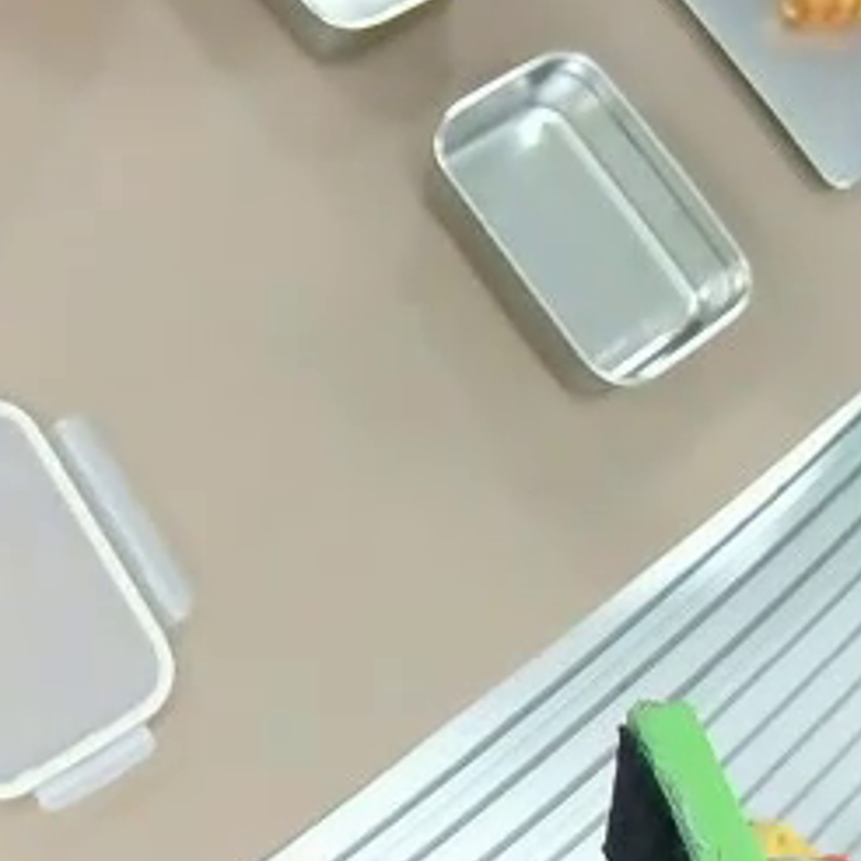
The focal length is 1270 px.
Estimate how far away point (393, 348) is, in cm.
70.3
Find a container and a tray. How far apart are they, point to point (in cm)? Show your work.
Container: at (568, 204), depth: about 74.2 cm
Tray: at (859, 96), depth: about 80.8 cm
Difference across the image: about 25.4 cm
Depth difference = 80.8 - 74.2 = 6.6 cm
Total distance = sqrt(difference across the image^2 + depth difference^2) = sqrt(25.4^2 + 6.6^2) = 26.2 cm
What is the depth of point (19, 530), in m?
0.64
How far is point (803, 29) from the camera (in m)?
0.81
